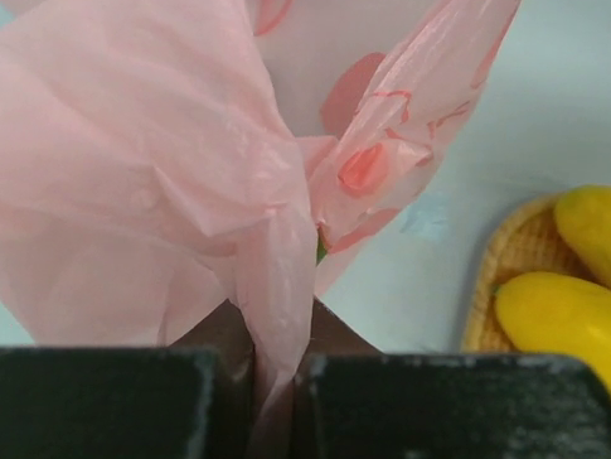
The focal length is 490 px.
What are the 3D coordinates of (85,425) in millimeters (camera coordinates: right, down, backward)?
(-14, 13, -32)

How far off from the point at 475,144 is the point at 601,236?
10.2cm

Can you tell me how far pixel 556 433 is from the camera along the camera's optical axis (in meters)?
0.033

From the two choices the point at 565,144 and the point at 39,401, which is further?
the point at 565,144

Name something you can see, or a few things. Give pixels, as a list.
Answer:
- bag (185,127)

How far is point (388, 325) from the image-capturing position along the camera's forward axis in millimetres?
339

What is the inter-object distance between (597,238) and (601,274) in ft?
0.088

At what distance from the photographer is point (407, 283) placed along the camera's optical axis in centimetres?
34.0

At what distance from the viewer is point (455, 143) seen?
1.138 ft

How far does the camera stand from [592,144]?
34.3 cm

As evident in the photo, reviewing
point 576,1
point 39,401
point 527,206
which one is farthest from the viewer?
point 576,1

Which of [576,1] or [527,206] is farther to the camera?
[576,1]

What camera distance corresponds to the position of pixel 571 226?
11.46 inches

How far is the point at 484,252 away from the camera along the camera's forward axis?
32.1cm

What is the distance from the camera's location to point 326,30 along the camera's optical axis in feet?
1.177

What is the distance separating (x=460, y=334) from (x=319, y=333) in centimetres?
26.9

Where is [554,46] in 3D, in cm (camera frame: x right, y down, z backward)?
(17.6, -13.0, -35.0)
